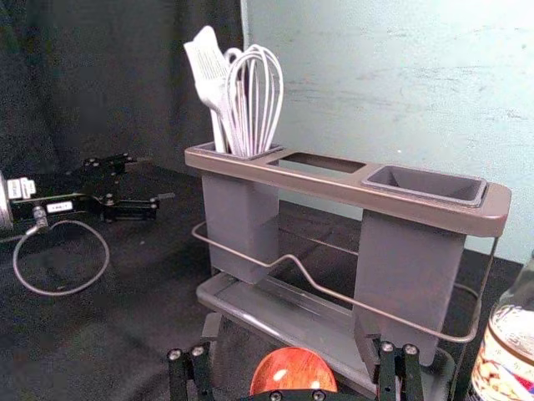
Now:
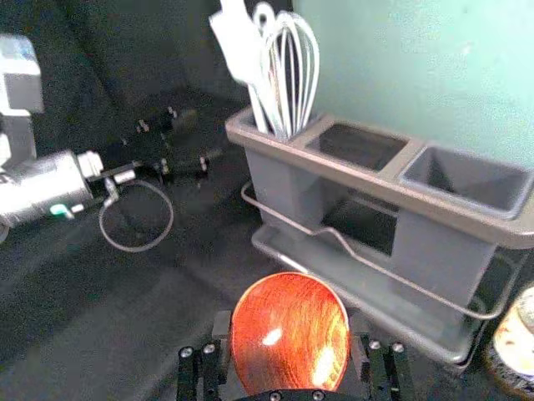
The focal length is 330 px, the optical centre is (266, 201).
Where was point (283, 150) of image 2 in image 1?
[243, 165]
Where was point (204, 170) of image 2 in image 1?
[153, 207]
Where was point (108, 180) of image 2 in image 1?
[37, 207]
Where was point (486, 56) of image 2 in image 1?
[414, 155]
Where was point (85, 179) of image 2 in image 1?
[9, 200]
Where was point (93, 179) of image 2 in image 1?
[20, 201]
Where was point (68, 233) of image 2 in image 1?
out of view
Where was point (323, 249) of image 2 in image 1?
[276, 303]
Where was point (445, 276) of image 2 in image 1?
[414, 297]
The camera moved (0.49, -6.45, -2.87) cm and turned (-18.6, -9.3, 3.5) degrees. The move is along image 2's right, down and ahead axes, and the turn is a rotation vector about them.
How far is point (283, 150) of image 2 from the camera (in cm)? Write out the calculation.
In image 1: (243, 165)
Lens distortion: small
Corrected for the turn = (243, 165) rotated by (18.6, 9.3, -3.5) degrees = (292, 48)
Disparity in y = 48 - 150 = -102 px
Pixels from centre = 48 - 201 = -153 px
Depth = (focal length * move down - pixels from centre * move ahead) / disparity = (330 * (-6.45) - (-153) * (-2.87)) / (-102) = (-2128.5 - 439.11) / (-102) = -2567.61 / (-102) = 25.2 cm
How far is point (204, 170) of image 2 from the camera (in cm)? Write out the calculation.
In image 1: (153, 207)
Lens distortion: small
Corrected for the turn = (153, 207) rotated by (18.6, 9.3, -3.5) degrees = (204, 104)
Disparity in y = 104 - 170 = -66 px
Pixels from centre = 104 - 201 = -97 px
Depth = (focal length * move down - pixels from centre * move ahead) / disparity = (330 * (-6.45) - (-97) * (-2.87)) / (-66) = (-2128.5 - 278.39) / (-66) = -2406.89 / (-66) = 36.5 cm
